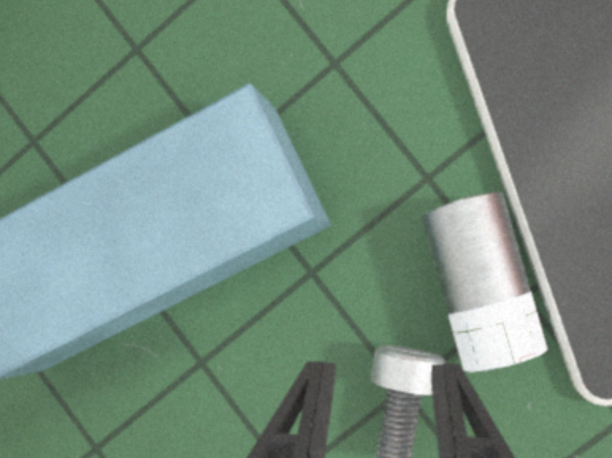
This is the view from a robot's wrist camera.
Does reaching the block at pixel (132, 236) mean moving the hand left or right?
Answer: left
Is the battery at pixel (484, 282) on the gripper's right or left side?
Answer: right
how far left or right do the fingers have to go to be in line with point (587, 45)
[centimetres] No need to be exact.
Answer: right 6 cm
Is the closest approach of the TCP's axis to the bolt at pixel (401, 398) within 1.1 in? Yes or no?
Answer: no
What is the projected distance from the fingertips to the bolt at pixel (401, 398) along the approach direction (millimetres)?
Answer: 46 mm
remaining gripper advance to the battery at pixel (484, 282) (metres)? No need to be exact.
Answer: 0.05 m
